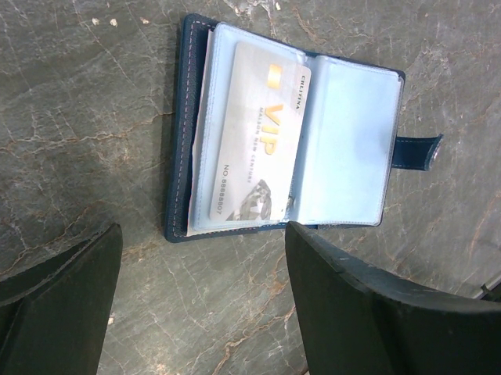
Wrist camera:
**Question:** What's the lateral misalignment of the whitish VIP credit card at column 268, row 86 relative to the jaws?
A) left by 3.4 cm B) right by 3.4 cm
**Answer:** B) right by 3.4 cm

**Question:** What's the lateral misalignment of the wallet relative to the jaws?
A) right by 4.8 cm B) left by 4.8 cm
**Answer:** A) right by 4.8 cm

**Question:** Compute the distance along the gripper's forward axis from the finger tips to the wallet.
A) 9.3 cm B) 16.0 cm C) 5.4 cm
**Answer:** C) 5.4 cm

